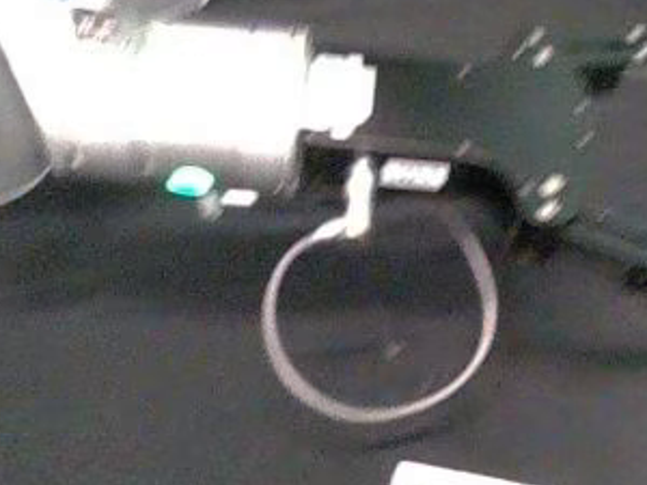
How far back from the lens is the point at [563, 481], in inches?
11.8

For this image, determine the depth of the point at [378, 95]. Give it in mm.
281

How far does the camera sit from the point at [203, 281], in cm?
39.9

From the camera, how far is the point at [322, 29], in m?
0.660

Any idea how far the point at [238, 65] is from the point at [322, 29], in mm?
407

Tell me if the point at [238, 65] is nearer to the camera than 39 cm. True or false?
true

